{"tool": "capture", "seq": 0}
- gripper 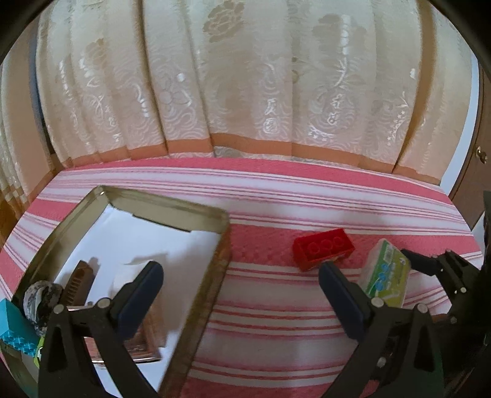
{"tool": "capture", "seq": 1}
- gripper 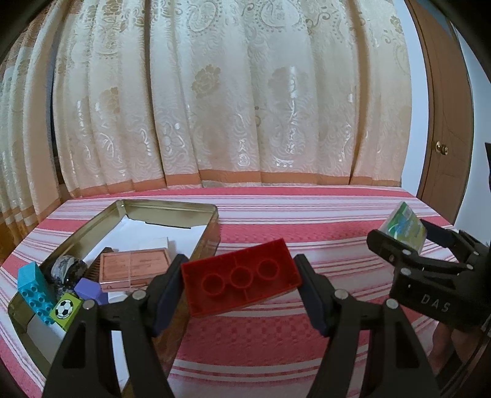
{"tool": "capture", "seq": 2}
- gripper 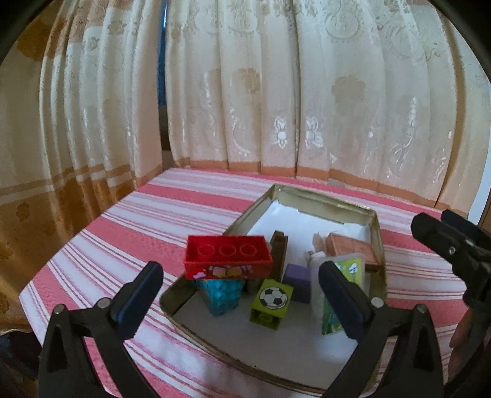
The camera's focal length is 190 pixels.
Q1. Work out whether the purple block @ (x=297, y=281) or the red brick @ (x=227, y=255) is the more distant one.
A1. The more distant is the purple block.

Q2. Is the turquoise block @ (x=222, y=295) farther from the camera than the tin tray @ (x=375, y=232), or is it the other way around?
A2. The tin tray is more distant.

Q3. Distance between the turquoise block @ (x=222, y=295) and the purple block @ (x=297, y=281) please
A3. About 7.5 cm.

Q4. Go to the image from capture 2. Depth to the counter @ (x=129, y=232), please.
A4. The depth is 29.2 cm.

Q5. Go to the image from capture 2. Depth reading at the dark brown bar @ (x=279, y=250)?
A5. The depth is 23.6 cm.

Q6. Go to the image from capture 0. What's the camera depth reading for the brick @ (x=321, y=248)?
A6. Looks like 17.4 cm.

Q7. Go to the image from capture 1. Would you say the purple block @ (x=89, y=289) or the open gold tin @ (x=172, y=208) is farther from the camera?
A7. The open gold tin is further.

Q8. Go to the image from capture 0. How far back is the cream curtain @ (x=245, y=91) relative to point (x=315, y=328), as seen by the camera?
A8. About 13.6 cm.

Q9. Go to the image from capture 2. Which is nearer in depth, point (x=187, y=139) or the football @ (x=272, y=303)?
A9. the football @ (x=272, y=303)

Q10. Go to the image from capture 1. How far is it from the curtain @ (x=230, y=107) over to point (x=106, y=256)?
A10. About 36.7 cm, straight-line.

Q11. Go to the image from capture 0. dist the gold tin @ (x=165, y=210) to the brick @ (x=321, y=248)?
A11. About 16.9 cm, straight-line.

